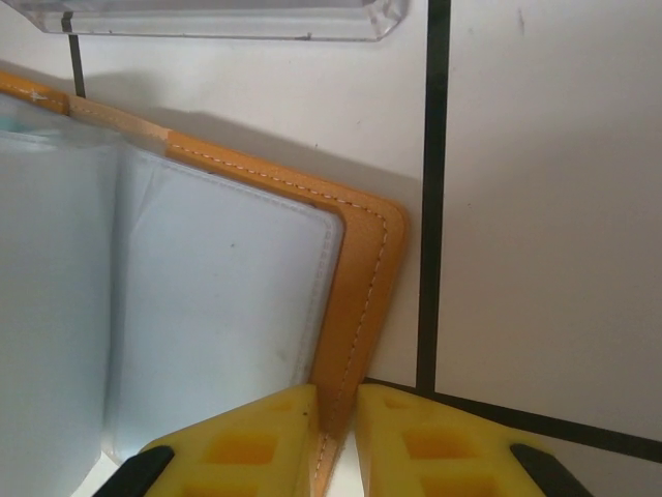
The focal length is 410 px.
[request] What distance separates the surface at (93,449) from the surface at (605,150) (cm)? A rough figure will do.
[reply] 15 centimeters
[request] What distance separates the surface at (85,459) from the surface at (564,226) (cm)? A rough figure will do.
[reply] 14 centimeters
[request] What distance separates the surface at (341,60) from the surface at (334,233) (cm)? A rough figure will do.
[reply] 3 centimeters
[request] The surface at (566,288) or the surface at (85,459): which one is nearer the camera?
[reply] the surface at (566,288)
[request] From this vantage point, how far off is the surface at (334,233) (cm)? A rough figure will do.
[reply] 8 centimeters
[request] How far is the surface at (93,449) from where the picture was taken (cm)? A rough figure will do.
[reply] 12 centimeters
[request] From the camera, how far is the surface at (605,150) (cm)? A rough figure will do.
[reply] 6 centimeters
